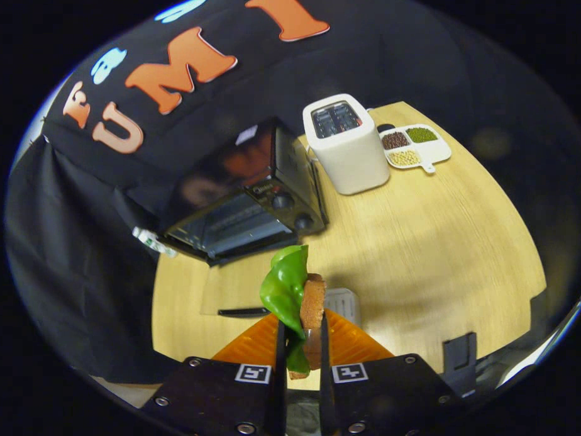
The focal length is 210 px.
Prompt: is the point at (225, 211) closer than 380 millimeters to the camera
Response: no

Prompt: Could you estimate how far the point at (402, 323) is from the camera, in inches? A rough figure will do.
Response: about 10 inches

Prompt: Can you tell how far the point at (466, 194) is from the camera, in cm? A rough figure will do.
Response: about 29 centimeters

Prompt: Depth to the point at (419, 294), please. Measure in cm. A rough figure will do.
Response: about 26 centimeters

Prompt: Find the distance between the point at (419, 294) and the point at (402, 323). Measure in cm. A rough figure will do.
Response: about 6 centimeters

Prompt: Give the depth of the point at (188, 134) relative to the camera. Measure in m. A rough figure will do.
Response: about 0.66 meters

